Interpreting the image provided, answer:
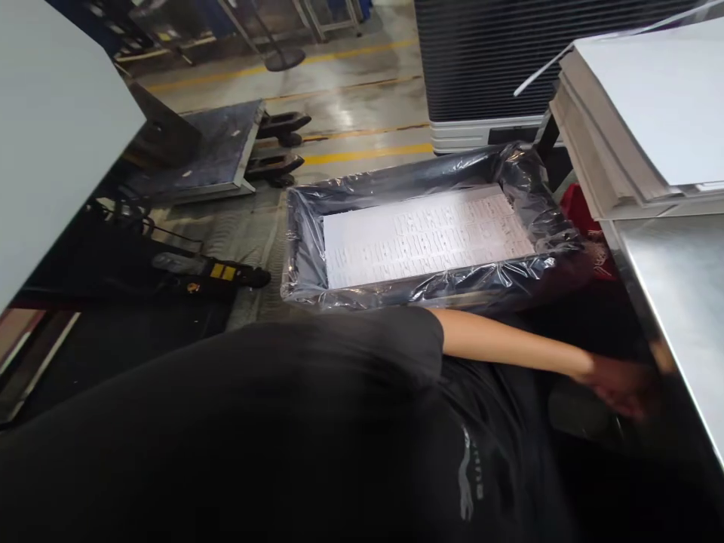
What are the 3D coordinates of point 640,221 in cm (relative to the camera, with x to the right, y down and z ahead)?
(35.0, -8.5, 23.2)

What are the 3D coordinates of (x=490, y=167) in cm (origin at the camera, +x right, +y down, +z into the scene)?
(28.9, -31.3, 49.2)

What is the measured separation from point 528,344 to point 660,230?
249 millimetres

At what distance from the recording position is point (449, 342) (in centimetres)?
28.5

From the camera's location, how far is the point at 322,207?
2.239 feet

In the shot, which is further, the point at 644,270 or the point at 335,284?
the point at 335,284

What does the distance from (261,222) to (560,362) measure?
1.660 m

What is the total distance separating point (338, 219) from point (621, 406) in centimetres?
74.4

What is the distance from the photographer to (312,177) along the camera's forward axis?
1629mm

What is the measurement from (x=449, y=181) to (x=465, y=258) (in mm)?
236

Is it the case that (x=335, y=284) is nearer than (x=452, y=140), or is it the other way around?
(x=335, y=284)

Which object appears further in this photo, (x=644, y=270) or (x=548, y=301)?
(x=548, y=301)

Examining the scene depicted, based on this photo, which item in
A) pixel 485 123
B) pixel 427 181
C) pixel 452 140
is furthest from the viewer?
pixel 452 140

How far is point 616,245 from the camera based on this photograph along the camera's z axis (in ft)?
0.790

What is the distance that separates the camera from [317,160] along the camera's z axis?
1.481 metres

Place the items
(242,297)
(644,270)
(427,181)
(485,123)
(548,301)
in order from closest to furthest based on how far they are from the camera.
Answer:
(644,270), (548,301), (427,181), (485,123), (242,297)

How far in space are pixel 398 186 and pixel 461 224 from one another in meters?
0.187

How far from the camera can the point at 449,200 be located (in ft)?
1.905

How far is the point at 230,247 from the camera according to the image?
1.617 m

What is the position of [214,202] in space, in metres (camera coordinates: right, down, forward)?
(-0.907, -0.583, 1.802)

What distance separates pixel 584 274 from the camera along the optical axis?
325 millimetres

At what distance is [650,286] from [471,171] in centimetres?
44.1

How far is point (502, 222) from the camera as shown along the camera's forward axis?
0.505 meters
